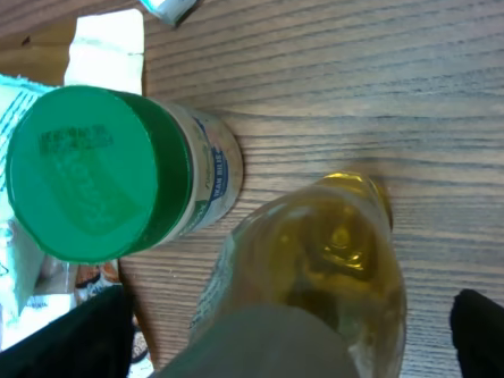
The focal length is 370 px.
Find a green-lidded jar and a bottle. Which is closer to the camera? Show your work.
Green-lidded jar: at (125, 162), depth ≈ 12.9 cm
Bottle: at (307, 259), depth ≈ 7.0 cm
Comparison: 7.0 < 12.9
Answer: bottle
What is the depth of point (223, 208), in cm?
18.8
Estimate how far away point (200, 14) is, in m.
0.210
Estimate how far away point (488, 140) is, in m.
0.181
